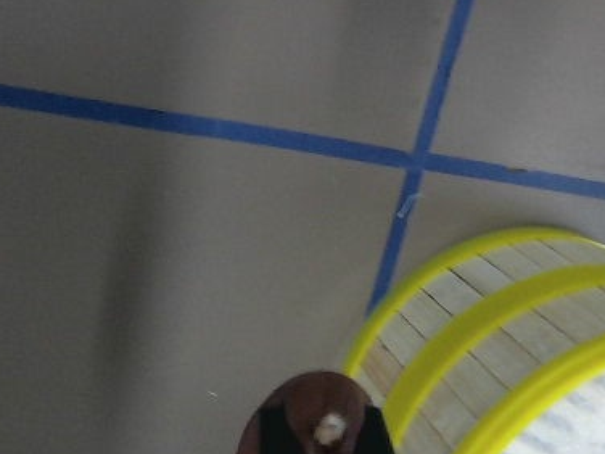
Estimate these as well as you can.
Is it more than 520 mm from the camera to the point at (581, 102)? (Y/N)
N.
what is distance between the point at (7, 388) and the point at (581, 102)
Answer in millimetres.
~343 mm.
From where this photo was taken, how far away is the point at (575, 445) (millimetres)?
~388 mm.
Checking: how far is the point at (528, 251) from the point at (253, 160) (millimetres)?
~155 mm.
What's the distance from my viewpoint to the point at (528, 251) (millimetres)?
~404 mm.
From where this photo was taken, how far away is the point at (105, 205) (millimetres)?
~360 mm.
